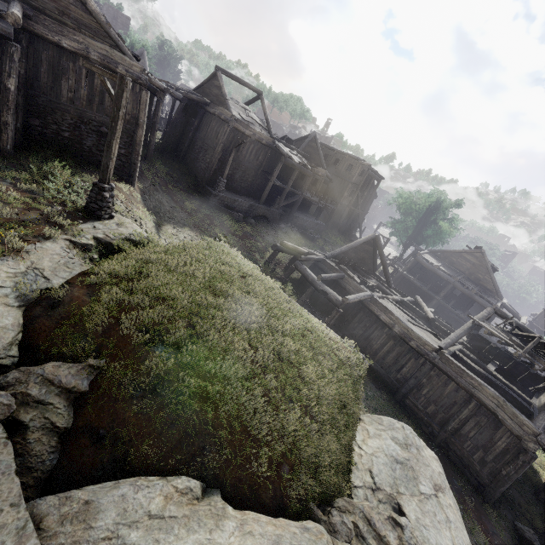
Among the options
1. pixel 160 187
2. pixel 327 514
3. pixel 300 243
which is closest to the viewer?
pixel 327 514

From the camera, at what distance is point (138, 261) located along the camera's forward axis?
8.31 meters

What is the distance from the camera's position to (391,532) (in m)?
6.14

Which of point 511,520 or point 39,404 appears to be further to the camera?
point 511,520

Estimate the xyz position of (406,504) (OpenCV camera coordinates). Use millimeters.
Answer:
(4134, 7152, 8398)

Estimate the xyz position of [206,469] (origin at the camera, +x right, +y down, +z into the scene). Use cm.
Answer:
(-126, 377, 521)

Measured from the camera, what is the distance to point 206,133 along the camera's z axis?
2470 cm

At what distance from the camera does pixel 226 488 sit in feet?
16.9

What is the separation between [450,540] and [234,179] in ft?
85.8

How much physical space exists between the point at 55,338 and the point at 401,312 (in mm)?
17007

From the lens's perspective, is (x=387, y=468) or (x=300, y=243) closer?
(x=387, y=468)

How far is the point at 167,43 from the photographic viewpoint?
70875mm

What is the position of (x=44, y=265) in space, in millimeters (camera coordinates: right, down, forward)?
(-5923, -188, 7086)

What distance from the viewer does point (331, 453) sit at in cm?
683

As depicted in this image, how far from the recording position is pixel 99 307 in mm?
6465

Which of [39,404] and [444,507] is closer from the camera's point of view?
[39,404]

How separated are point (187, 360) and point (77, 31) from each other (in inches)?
590

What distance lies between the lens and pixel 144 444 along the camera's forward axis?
16.9ft

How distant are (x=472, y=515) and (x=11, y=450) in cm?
1533

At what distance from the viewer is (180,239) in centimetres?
1700

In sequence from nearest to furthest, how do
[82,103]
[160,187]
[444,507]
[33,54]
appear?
[444,507]
[33,54]
[82,103]
[160,187]

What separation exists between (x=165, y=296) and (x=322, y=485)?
5941 mm

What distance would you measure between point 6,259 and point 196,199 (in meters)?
17.0
